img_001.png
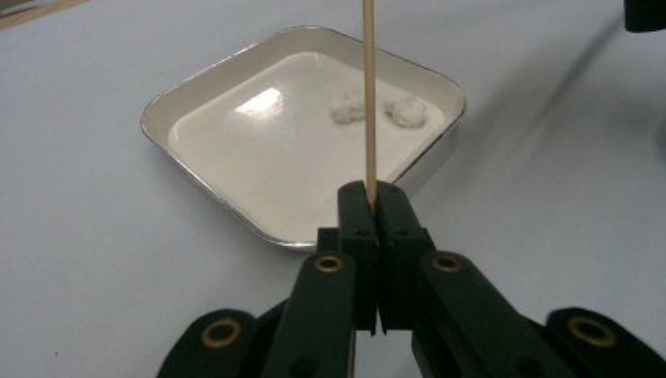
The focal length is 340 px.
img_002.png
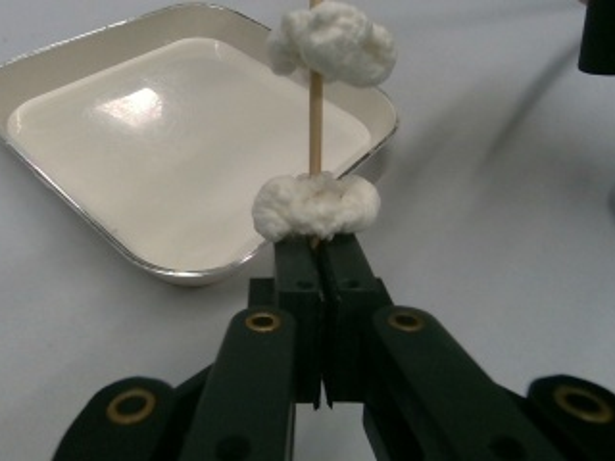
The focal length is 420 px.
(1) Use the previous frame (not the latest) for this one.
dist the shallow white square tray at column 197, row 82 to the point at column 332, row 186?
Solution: Around 4.6 inches
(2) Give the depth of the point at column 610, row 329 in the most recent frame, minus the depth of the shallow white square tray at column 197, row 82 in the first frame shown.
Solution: -1.9 inches
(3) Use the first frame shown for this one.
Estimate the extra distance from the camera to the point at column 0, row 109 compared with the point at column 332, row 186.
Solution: Around 2.1 inches
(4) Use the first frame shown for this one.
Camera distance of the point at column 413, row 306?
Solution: Around 3.0 inches
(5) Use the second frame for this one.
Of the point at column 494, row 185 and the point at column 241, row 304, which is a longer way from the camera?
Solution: The point at column 494, row 185
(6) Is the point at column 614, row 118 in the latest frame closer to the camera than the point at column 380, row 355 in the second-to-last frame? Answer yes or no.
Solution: No
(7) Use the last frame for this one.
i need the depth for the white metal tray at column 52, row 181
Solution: Around 5.5 inches
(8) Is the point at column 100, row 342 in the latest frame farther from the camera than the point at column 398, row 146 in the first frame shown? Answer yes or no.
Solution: No
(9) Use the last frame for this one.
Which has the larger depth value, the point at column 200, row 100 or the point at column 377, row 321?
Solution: The point at column 200, row 100
